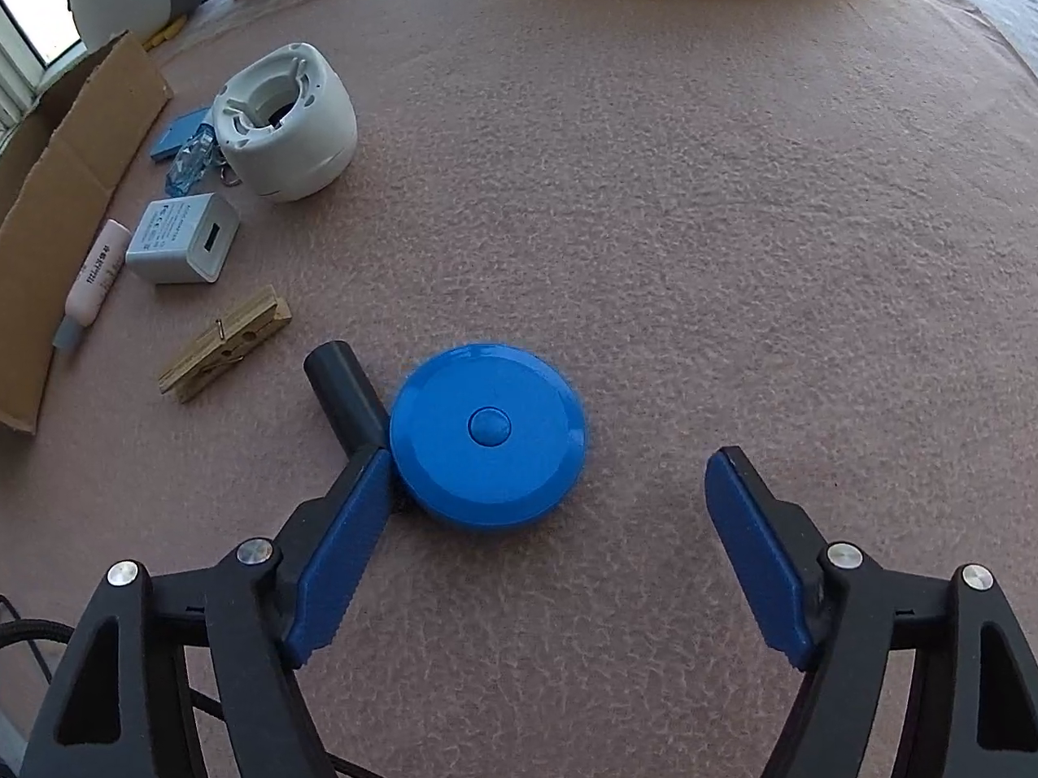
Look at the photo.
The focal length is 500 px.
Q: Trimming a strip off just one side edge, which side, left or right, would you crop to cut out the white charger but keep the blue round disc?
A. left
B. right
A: A
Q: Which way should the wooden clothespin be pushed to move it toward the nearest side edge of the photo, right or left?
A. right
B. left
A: B
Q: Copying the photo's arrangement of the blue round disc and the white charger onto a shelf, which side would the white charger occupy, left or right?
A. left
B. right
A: A
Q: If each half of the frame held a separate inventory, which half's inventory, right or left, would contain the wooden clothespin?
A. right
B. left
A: B
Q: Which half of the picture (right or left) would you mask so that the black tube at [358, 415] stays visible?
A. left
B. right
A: B
